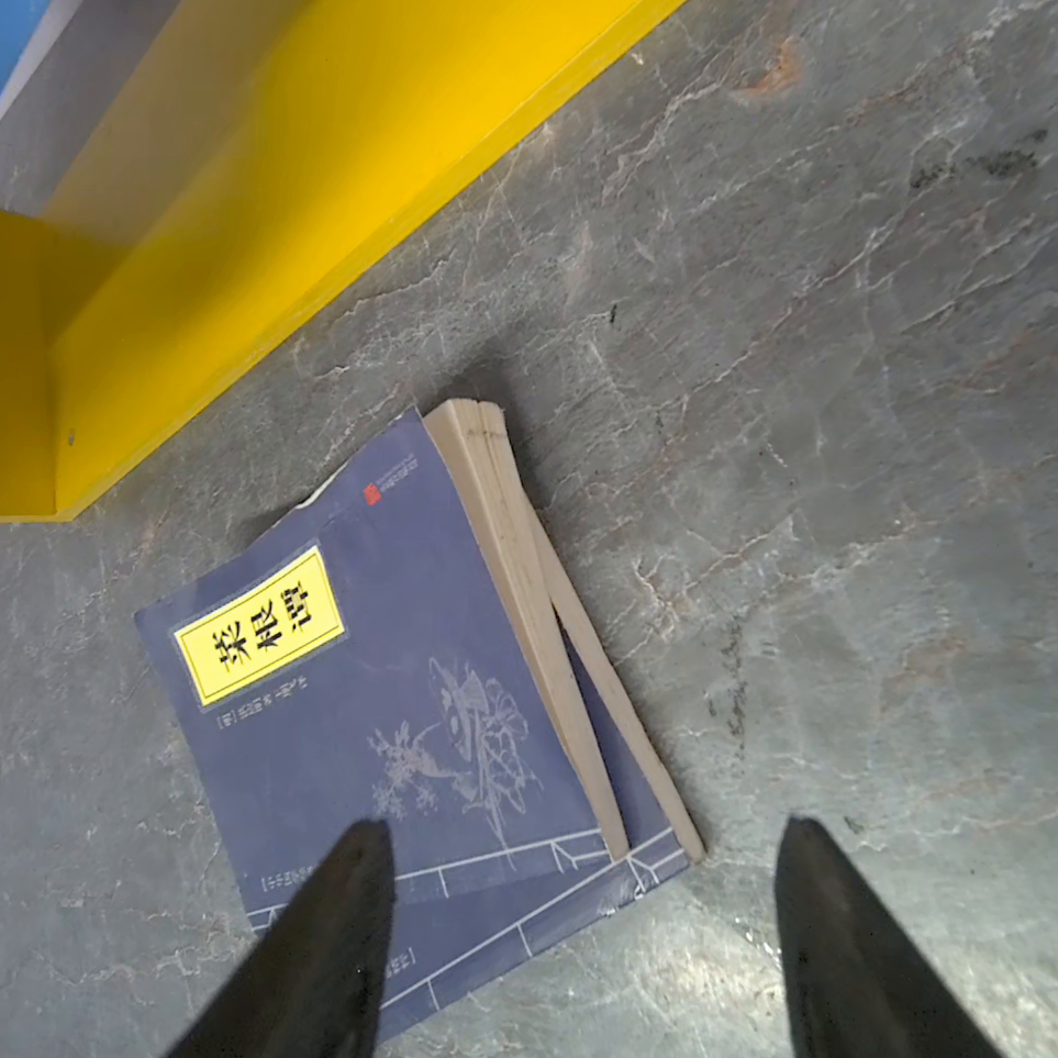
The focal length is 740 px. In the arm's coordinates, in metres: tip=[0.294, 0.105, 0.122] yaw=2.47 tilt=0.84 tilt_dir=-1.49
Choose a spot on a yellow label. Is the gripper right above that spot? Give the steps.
Yellow label: pixel (274, 621)
Spot straight below the gripper: (845, 697)
Gap right in the picture ≈ -0.204 m
Gap up in the picture ≈ 0.006 m
Picture right, in the arm's axes = (cos(yaw), sin(yaw)) = (cos(2.47), sin(2.47)) = (-0.783, 0.622)
Picture up, in the arm's axes = (-sin(yaw), cos(yaw)) = (-0.622, -0.783)
Move = gap right × picture right + gap up × picture up = -0.204 × (-0.783, 0.622) + 0.006 × (-0.622, -0.783) = (0.156, -0.132) m
New position = tip + move = (0.294, 0.105) + (0.156, -0.132) = (0.450, -0.027) m
Distance to move = √(0.156² + (-0.132)²) = 0.204 m
Lined up (within 0.02 m)? 0.204 ≥ 0.02, so no
